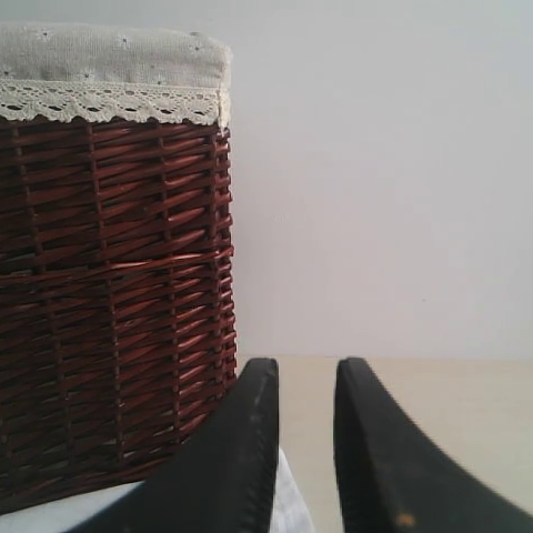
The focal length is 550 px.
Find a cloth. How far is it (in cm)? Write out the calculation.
Pixel: (16, 71)
Edges: (89, 119), (91, 25)
Apparent span = sqrt((91 - 89)^2 + (119 - 25)^2) = 94 px
Real span: about 5.2 cm
Depth = focal length * real span / apparent span = 550 * 5.2 / 94 = 30.4 cm
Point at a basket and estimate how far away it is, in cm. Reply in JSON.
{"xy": [92, 319], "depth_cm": 34.9}
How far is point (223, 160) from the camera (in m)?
0.366
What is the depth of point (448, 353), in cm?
65.3
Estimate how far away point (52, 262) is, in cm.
33.0
